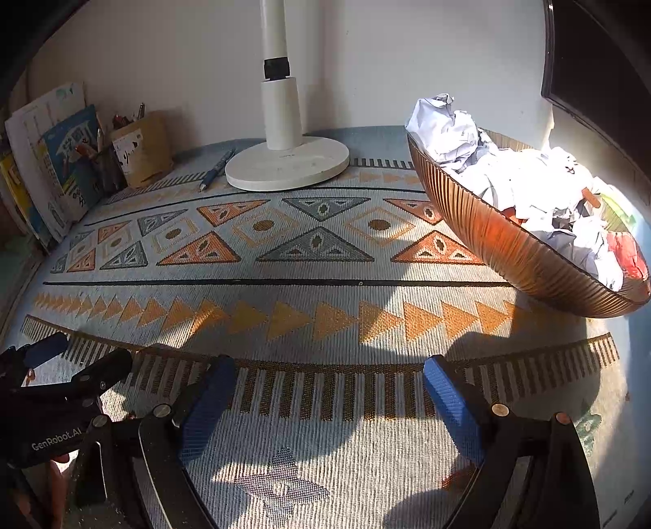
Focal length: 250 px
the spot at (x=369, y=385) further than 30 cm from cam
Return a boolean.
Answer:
false
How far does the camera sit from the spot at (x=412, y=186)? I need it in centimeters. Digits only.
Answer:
24.9
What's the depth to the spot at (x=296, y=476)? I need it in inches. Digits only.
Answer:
3.6
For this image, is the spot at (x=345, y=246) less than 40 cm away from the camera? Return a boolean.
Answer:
true
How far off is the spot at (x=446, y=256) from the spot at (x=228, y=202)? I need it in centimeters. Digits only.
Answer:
21.9
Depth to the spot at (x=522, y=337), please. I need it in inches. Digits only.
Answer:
5.1
